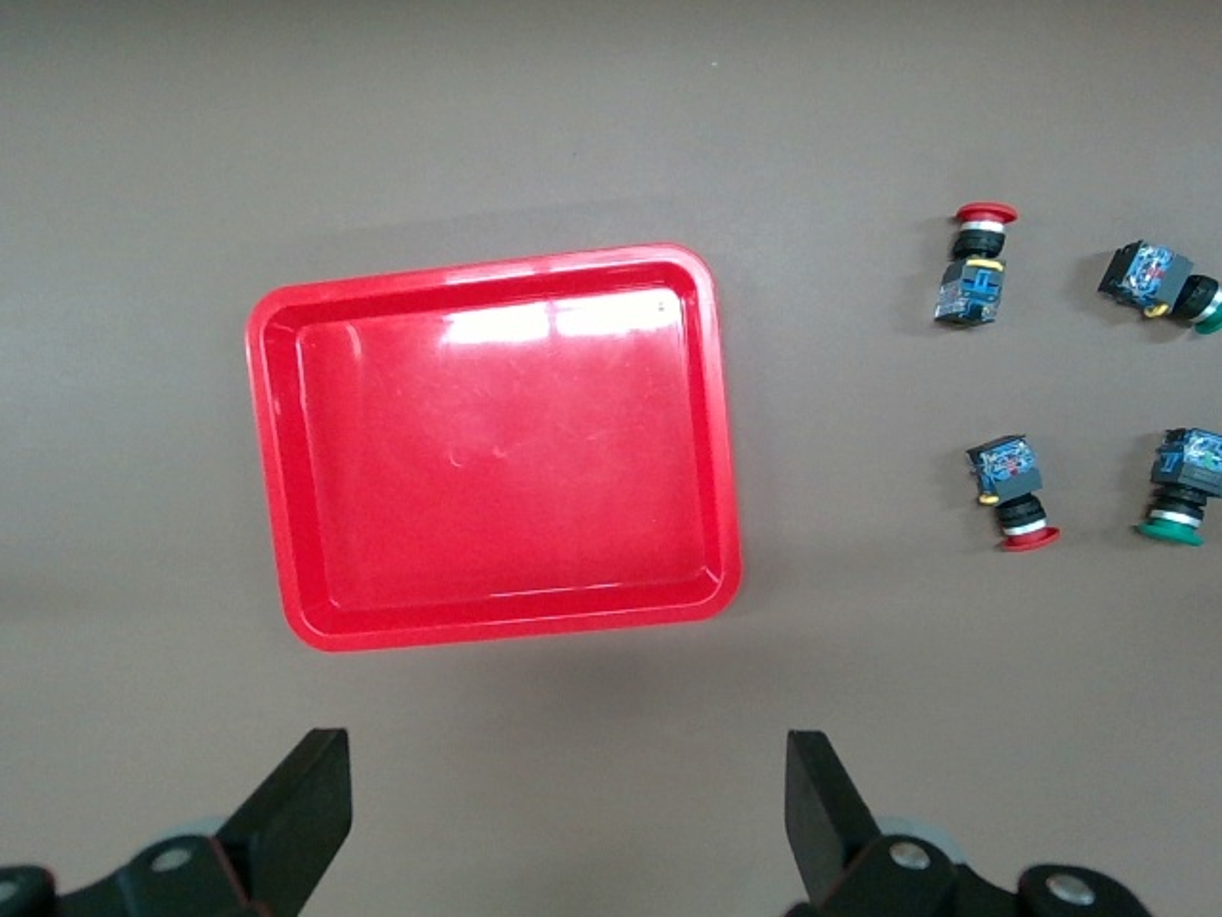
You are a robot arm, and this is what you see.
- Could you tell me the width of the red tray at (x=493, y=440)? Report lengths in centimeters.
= 33.1
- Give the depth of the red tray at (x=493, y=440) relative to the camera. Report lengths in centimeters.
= 54.9
